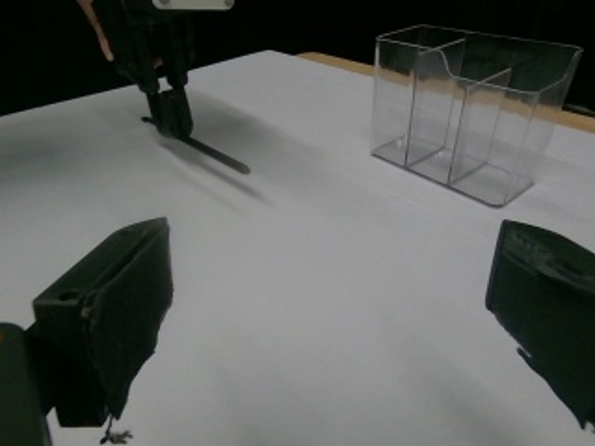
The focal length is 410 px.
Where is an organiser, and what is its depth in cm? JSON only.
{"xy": [471, 88], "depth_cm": 26.7}
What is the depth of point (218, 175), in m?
0.36
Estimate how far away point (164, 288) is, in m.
0.09
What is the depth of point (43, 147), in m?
0.42
